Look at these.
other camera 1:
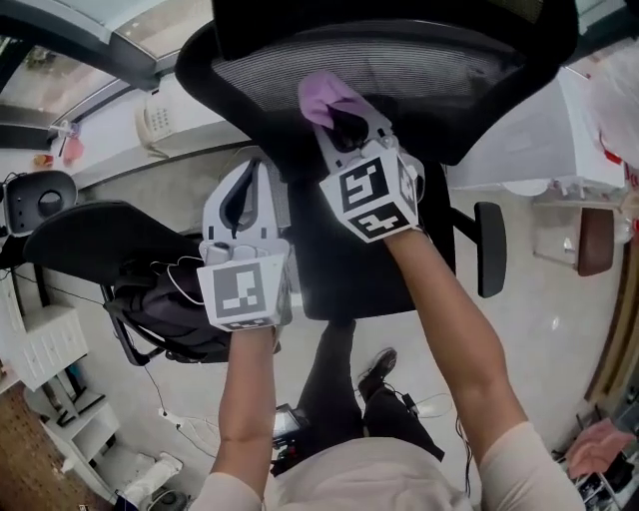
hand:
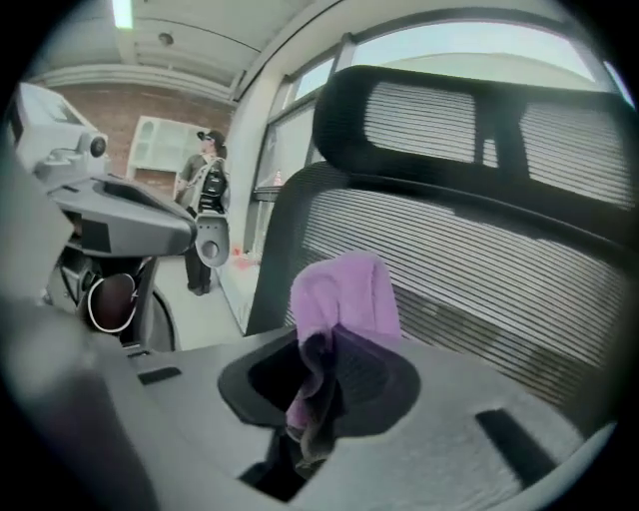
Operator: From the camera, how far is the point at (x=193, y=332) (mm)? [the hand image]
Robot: 886 mm
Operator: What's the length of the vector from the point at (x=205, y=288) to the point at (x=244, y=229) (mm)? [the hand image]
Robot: 771 mm
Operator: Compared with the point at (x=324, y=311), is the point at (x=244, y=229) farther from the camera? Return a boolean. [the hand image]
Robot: true
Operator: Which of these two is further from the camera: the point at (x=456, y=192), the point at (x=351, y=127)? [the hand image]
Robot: the point at (x=351, y=127)
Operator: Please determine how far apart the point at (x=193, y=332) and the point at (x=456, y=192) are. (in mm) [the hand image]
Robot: 1541 mm
